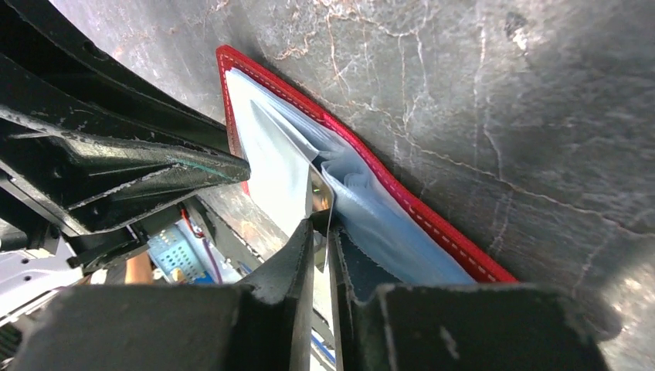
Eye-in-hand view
**What's the camera's distance to the surface at <306, 151>?
A: 18 centimeters
B: 12 centimeters**
B

**Is the surface at <158, 25> out past 9 centimeters from the camera?
A: Yes
B: No**
A

**Say how much deeper the surface at <125, 187> sits than the surface at <240, 17>.
A: 1 centimeter
B: 2 centimeters
C: 3 centimeters
D: 6 centimeters**
C

**How far off is the surface at <110, 218> from whoever took this picture?
A: 8 centimeters
B: 16 centimeters**
B

**Distance of the surface at <66, 207> from the lens?
A: 8 centimeters
B: 14 centimeters
C: 23 centimeters
D: 5 centimeters**
B

**Depth of the surface at <238, 115> from the viewer?
A: 15 centimeters
B: 8 centimeters**
A

